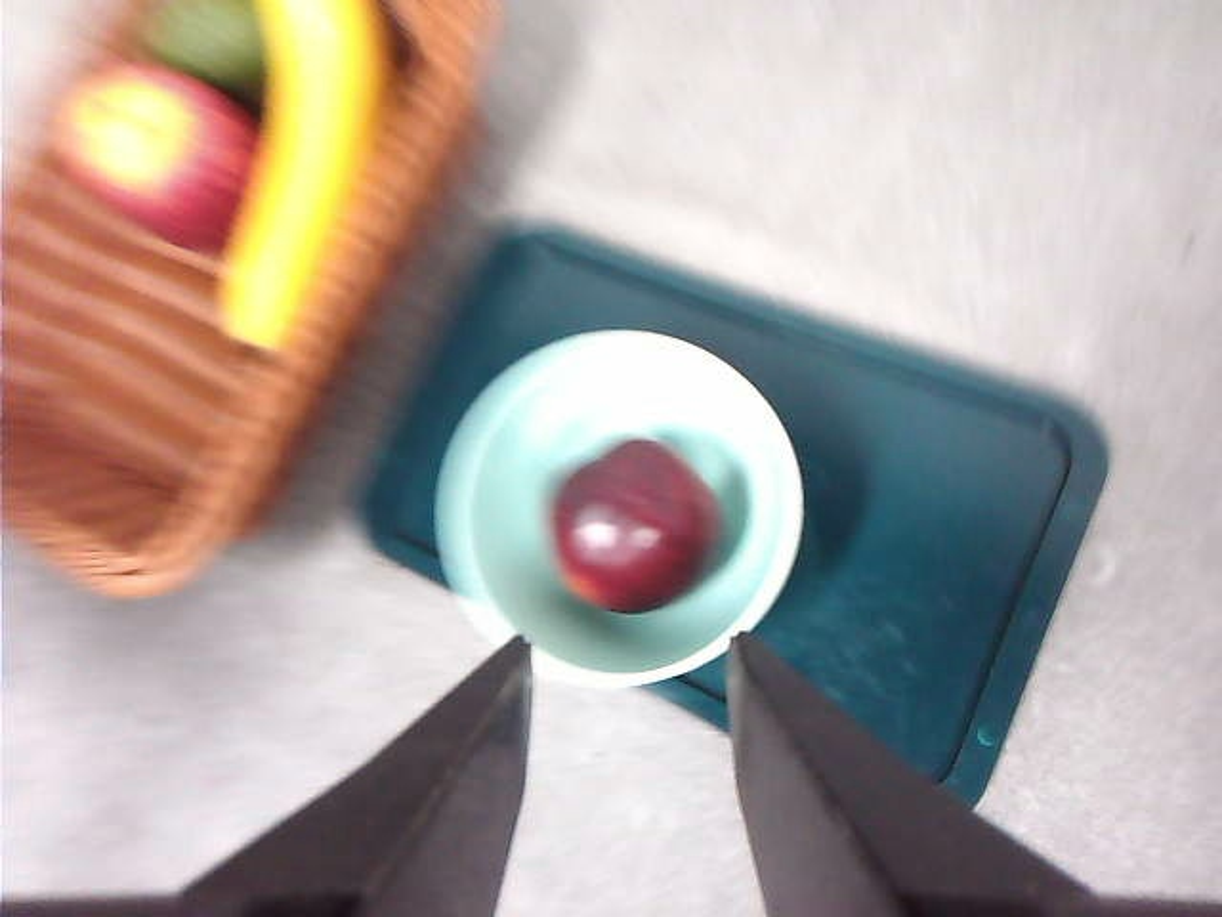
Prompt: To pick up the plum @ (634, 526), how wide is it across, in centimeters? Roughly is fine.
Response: 6 centimeters.

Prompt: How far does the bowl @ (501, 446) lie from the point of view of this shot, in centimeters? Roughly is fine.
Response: 32 centimeters.

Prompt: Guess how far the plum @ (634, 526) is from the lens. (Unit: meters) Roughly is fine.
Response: 0.29 meters.

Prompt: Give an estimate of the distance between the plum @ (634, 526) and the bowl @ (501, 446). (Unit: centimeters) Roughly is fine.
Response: 6 centimeters.

